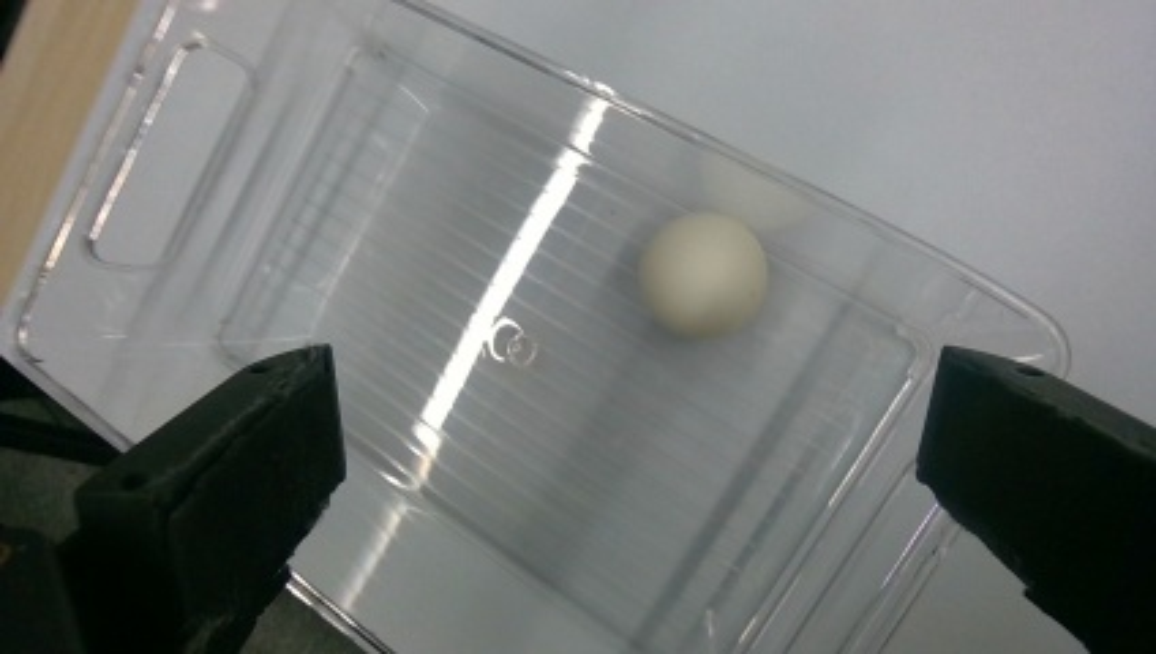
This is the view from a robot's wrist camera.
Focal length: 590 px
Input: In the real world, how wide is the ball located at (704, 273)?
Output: 4.3 cm
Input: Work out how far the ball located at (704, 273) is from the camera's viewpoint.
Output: 19.3 cm
